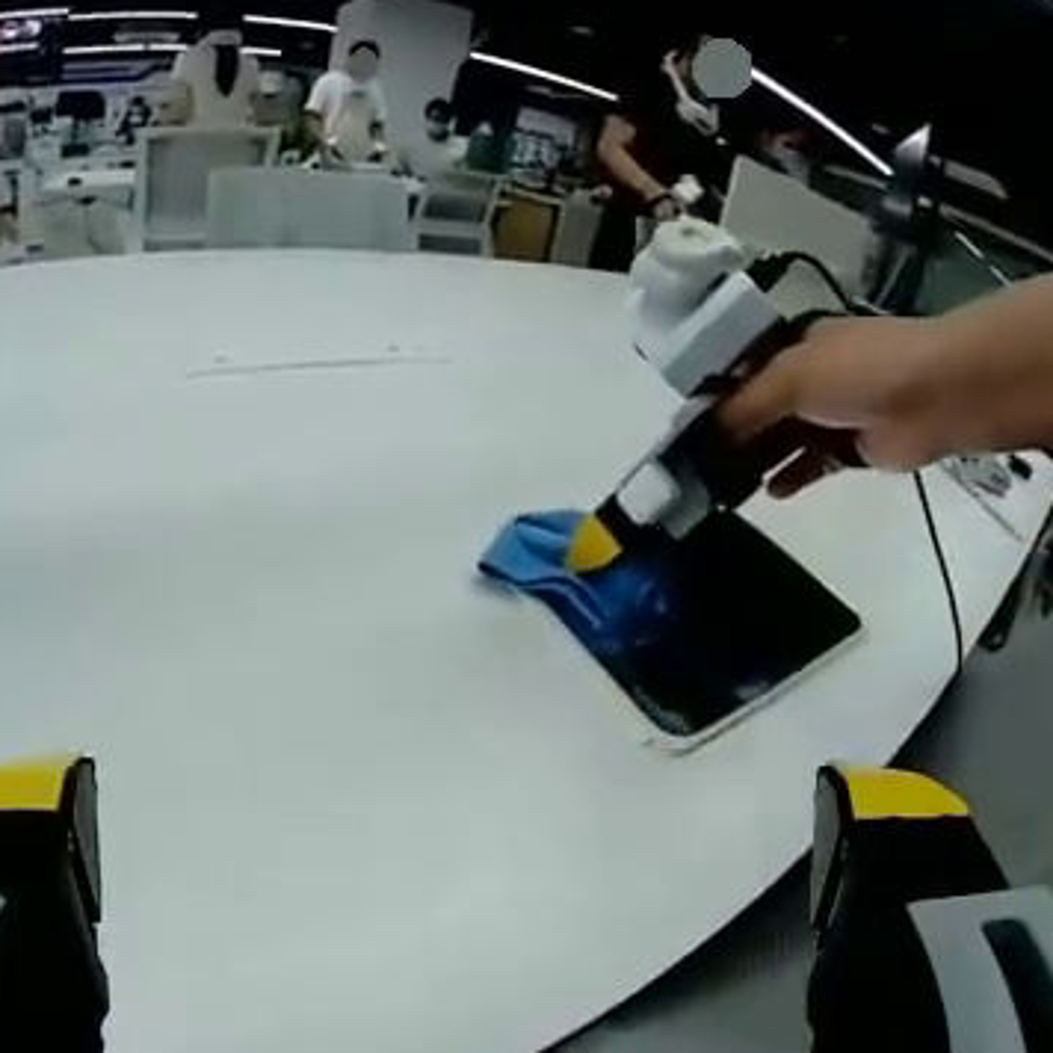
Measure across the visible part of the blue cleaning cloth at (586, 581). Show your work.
True span: about 11.3 cm
Opposite edges: (507, 525), (656, 632)
Apparent span = sqrt((656 - 507)^2 + (632 - 525)^2) = 183 px
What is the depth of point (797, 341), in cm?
25.3
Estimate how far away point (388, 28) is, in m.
3.558
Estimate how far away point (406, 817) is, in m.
0.243
